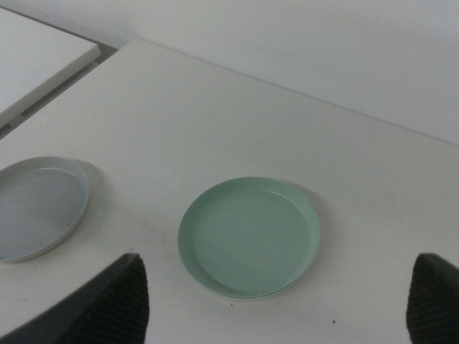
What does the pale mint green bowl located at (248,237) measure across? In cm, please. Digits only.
18.5

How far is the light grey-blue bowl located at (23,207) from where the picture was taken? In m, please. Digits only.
0.644

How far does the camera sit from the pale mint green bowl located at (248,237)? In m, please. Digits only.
0.578

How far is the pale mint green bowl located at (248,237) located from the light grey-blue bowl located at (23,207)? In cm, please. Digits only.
34.2

